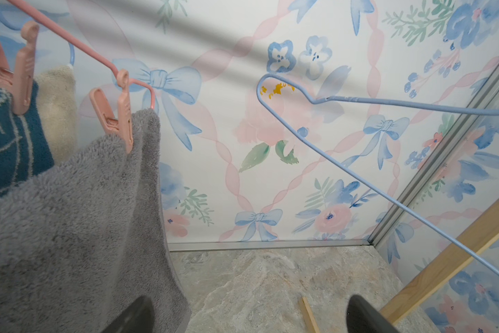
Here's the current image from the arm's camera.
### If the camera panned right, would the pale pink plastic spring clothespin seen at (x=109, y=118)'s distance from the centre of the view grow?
yes

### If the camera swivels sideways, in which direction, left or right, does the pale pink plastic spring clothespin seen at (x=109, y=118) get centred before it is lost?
left

